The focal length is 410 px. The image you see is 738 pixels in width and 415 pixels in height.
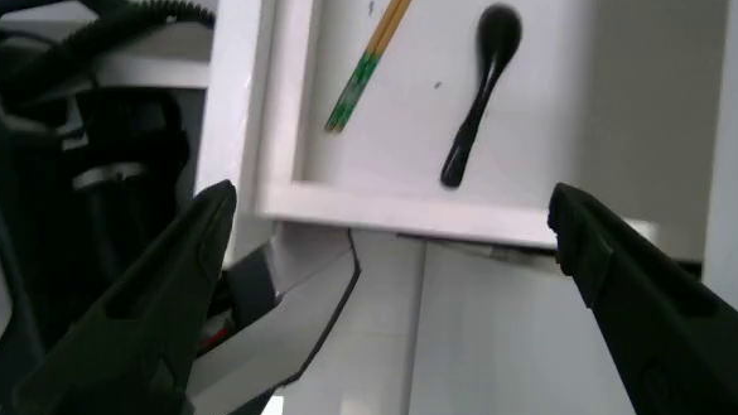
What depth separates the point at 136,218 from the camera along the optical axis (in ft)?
1.622

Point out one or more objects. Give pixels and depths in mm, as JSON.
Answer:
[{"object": "black plastic spoon", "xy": [481, 92], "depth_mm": 345}]

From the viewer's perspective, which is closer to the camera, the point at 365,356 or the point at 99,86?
the point at 99,86

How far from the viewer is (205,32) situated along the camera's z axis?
0.474 metres

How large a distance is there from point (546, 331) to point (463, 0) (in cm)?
27.5

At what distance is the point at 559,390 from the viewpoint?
272mm

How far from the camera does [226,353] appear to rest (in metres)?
0.457

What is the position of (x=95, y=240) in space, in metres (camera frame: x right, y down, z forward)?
(-0.321, 0.038, 0.475)

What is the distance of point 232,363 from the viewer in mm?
457

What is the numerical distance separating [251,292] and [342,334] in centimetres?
28.4

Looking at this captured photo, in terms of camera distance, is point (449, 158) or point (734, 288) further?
point (449, 158)

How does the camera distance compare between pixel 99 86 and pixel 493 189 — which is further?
pixel 99 86

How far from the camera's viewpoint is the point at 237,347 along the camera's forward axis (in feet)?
1.506

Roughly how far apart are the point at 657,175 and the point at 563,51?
13.5 centimetres

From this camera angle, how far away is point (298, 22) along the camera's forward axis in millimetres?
208

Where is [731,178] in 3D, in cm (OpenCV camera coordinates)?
(15.6, -1.3, 17.7)

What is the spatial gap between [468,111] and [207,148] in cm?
23.8

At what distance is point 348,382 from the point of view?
0.694m
